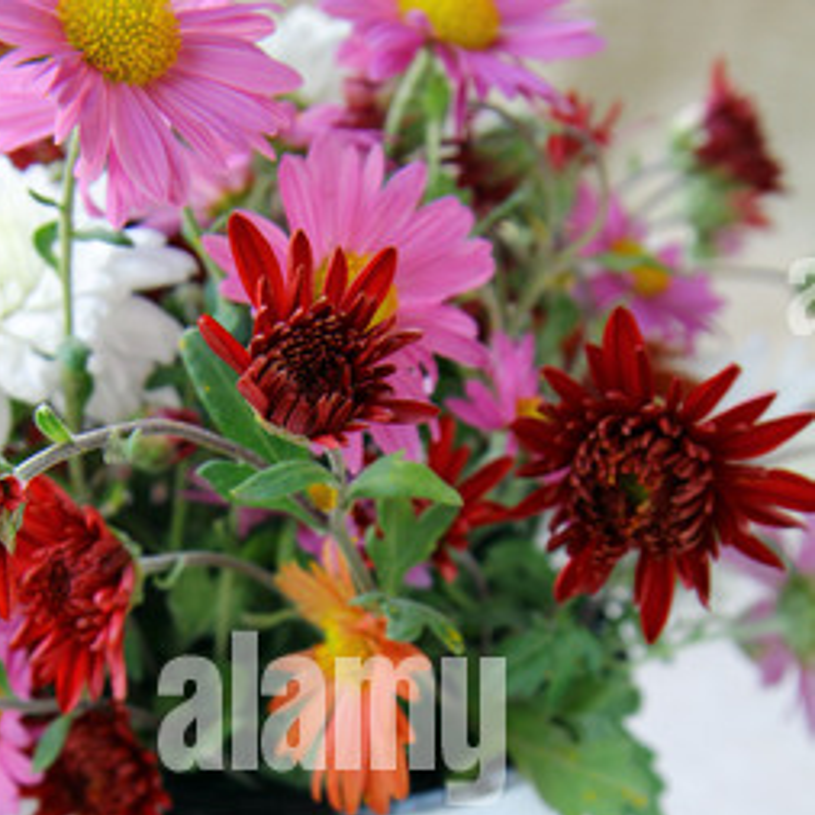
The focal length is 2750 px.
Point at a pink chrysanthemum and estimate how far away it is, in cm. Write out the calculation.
Position in the image: (365, 233)
Edges: (307, 156), (471, 365)
Size in pixels = sqrt((471 - 307)^2 + (365 - 156)^2) = 266 px
True size: about 3.6 cm
Depth = focal length * true size / size in pixels = 2750 * 3.6 / 266 = 37.2 cm
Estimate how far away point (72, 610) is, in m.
0.37
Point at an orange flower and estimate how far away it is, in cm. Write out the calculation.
Position in the image: (346, 694)
Edges: (326, 549), (368, 806)
Size in pixels = sqrt((368 - 326)^2 + (806 - 549)^2) = 260 px
True size: about 3.7 cm
Depth = focal length * true size / size in pixels = 2750 * 3.7 / 260 = 39.1 cm
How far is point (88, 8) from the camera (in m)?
0.36
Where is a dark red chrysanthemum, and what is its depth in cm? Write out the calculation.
Position in the image: (317, 339)
Edges: (233, 217), (372, 423)
Size in pixels = sqrt((372 - 233)^2 + (423 - 217)^2) = 249 px
True size: about 3.1 cm
Depth = focal length * true size / size in pixels = 2750 * 3.1 / 249 = 34.2 cm
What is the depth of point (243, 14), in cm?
36.7
